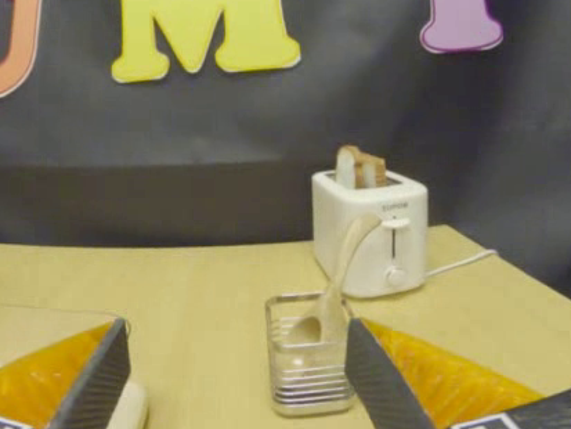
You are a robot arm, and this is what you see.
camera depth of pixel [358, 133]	756 millimeters.
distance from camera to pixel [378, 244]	558 millimeters.
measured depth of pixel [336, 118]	748 millimeters.
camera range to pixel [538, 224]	777 millimeters.
